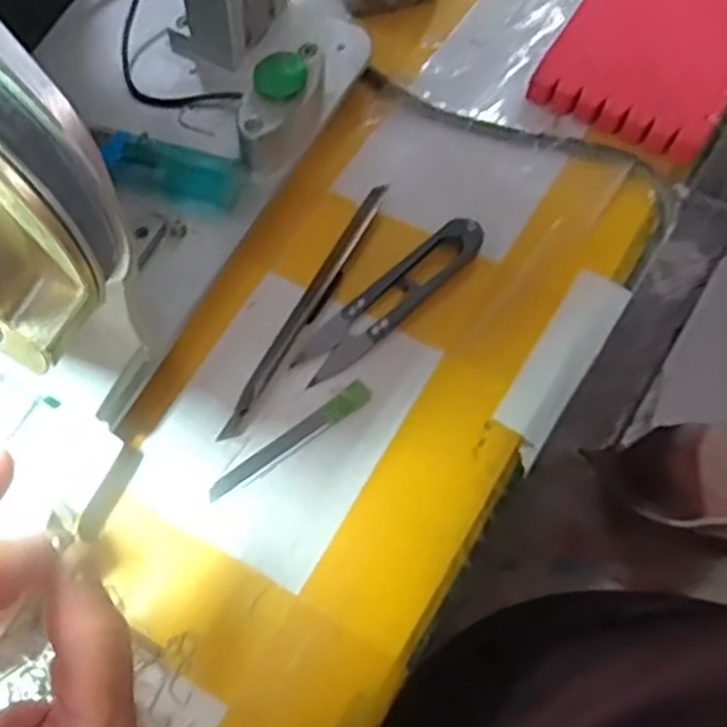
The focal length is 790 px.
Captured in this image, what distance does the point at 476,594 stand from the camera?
1.521 feet

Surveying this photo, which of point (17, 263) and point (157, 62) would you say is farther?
point (157, 62)

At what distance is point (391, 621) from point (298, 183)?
0.207 m

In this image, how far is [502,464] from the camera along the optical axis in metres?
0.337

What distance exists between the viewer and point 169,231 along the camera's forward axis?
0.348m

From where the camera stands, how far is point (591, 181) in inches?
15.49

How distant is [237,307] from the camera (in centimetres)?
35.8

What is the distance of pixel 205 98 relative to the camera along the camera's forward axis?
0.389m

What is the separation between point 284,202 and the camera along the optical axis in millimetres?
381

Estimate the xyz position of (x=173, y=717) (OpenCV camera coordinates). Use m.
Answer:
(-0.073, 0.136, 0.286)

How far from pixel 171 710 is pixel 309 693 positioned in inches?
2.14

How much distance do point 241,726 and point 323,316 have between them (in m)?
0.175

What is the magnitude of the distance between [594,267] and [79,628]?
0.281 m

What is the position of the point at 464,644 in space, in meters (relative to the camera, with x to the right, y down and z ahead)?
(0.052, 0.152, 0.428)

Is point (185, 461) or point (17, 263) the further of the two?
point (185, 461)

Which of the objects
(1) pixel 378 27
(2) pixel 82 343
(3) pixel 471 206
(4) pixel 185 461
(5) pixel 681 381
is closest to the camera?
(2) pixel 82 343

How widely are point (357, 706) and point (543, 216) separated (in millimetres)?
230

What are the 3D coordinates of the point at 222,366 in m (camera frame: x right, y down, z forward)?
(-0.063, 0.002, 0.346)

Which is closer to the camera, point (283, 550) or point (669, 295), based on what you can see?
point (283, 550)

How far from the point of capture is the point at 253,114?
349 millimetres

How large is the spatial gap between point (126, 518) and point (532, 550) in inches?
11.67

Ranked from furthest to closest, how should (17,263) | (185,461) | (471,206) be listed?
(471,206), (185,461), (17,263)

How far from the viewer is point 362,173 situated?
39.2 cm
